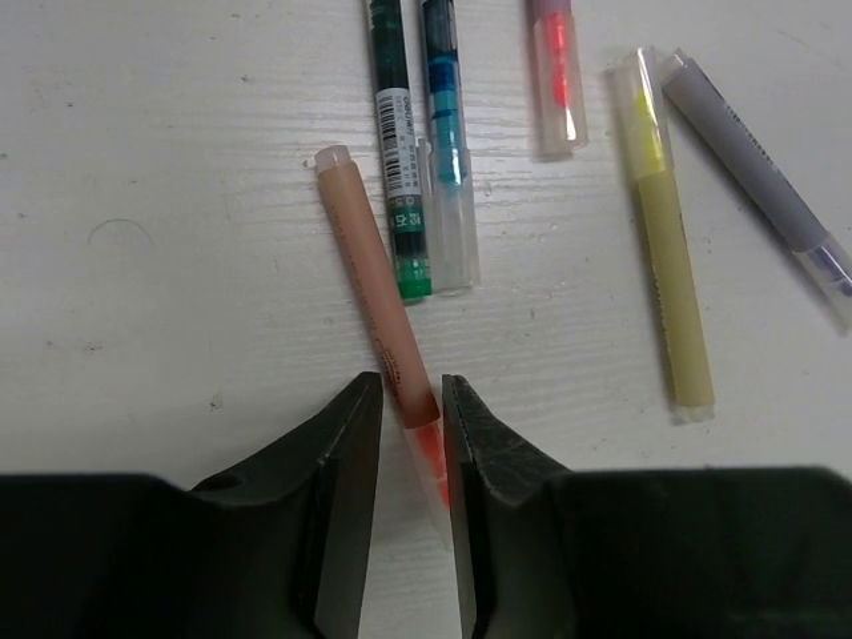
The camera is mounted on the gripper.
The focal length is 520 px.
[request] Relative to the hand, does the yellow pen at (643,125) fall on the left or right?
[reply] right
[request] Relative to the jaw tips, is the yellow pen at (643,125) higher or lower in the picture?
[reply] higher
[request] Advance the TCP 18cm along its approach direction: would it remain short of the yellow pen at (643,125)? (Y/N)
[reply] N
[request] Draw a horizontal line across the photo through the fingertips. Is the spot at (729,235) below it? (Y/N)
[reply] N
